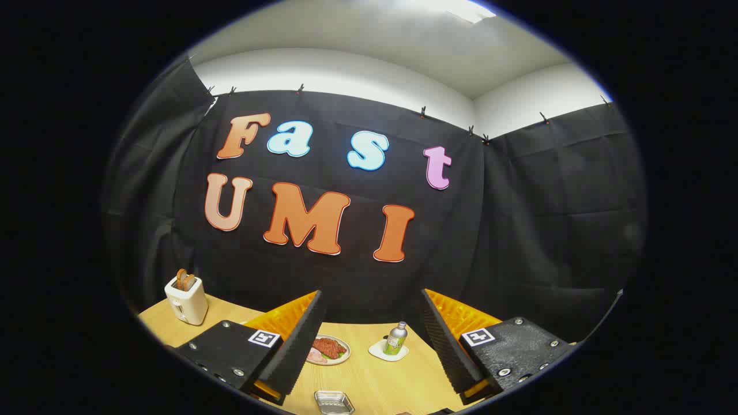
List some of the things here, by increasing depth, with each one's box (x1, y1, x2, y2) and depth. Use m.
- red meat: [313, 338, 347, 359], 0.487 m
- green bottle: [383, 322, 408, 355], 0.500 m
- white square plate: [368, 339, 409, 361], 0.535 m
- orange letter: [205, 173, 253, 231], 0.713 m
- orange letter: [216, 113, 270, 159], 0.742 m
- blue letter: [267, 121, 313, 157], 0.795 m
- orange letter: [263, 183, 351, 255], 0.816 m
- blue letter: [347, 131, 389, 171], 0.862 m
- orange letter: [373, 205, 415, 262], 0.877 m
- purple letter: [423, 146, 451, 190], 0.930 m

